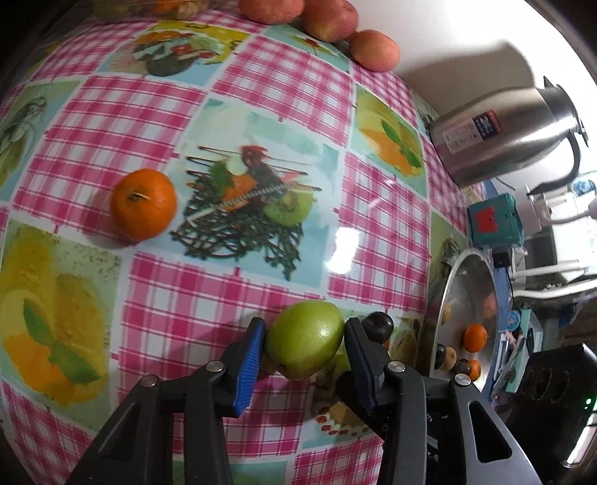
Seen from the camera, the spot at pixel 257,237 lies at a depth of 133 millimetres.
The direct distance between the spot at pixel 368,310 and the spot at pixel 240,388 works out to 123 millimetres.
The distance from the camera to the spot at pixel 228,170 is 129 millimetres.
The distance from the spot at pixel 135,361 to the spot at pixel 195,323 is 44 millimetres.
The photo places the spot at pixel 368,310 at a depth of 167 millimetres.
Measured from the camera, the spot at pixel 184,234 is 114 millimetres away.
